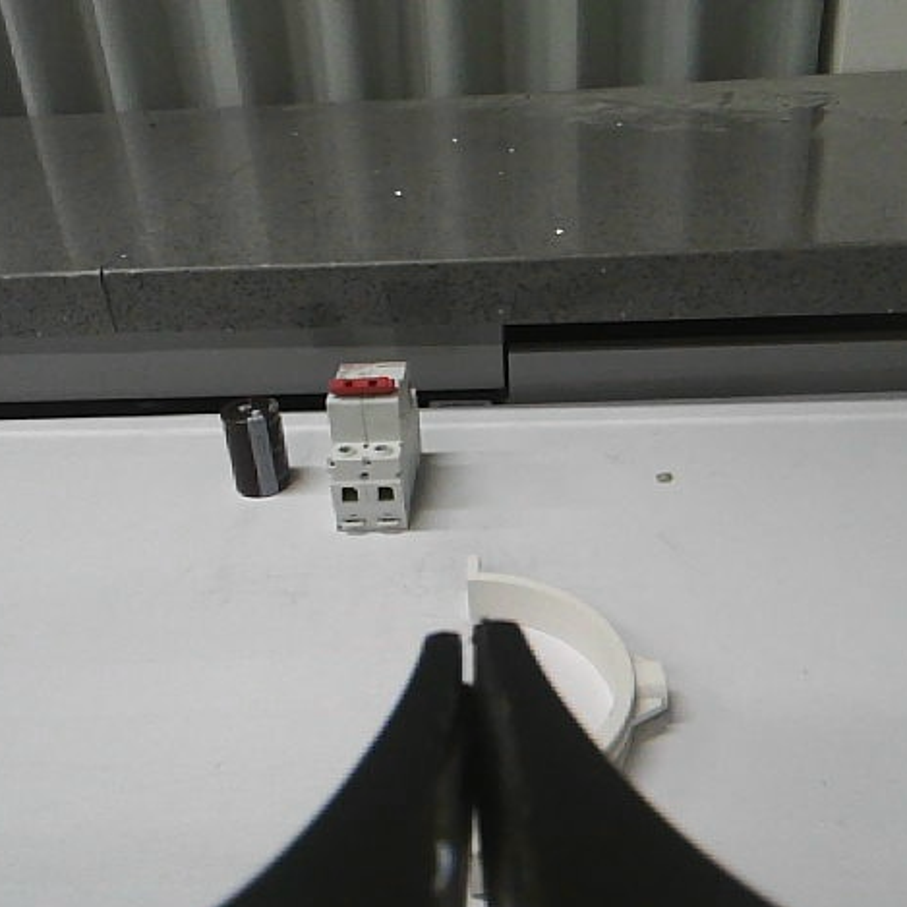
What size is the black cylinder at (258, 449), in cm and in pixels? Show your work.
Actual span ≈ 5.3 cm
Edge pixels: (247, 398), (268, 496)
Apparent span = √((268 - 247)² + (496 - 398)²) = 100 px
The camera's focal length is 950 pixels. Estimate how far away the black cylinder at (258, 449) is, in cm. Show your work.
Depth = focal length · actual span / apparent span = 950 · 5.3 / 100 = 50.4 cm
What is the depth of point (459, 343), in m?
0.57
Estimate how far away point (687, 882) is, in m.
0.06
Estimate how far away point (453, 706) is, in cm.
9.3
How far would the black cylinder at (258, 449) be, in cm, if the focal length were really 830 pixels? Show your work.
Depth = focal length · actual span / apparent span = 830 · 5.3 / 100 = 44.0 cm
